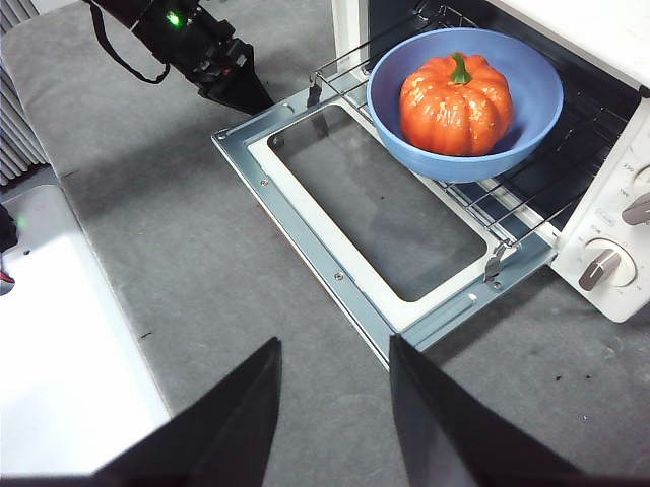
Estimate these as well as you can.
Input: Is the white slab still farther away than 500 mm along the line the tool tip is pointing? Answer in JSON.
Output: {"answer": false}
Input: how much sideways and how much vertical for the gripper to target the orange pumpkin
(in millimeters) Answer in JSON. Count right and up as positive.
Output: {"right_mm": 85, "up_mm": 46}
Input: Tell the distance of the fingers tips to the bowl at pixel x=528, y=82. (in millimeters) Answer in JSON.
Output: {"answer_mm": 309}
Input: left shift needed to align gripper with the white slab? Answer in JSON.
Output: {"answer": true}
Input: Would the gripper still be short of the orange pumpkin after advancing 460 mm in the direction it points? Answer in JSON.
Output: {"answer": false}
